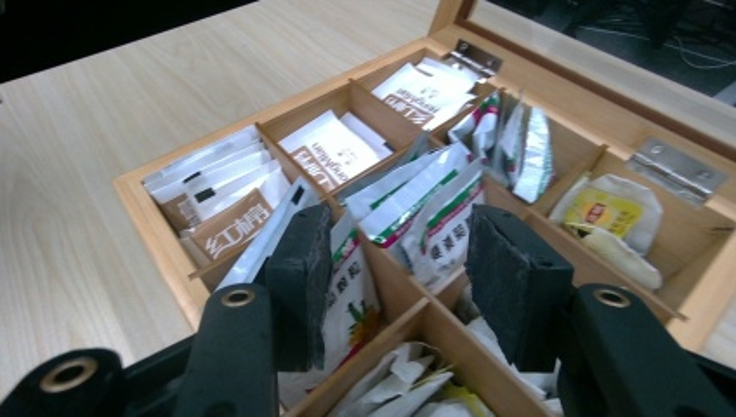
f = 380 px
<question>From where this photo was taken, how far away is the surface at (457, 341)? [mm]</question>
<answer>150 mm</answer>
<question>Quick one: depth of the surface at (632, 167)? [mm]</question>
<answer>199 mm</answer>
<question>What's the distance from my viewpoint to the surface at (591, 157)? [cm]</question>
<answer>20.2 cm</answer>
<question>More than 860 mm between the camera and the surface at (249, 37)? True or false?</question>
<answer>false</answer>
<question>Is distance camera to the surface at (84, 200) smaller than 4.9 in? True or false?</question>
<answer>false</answer>
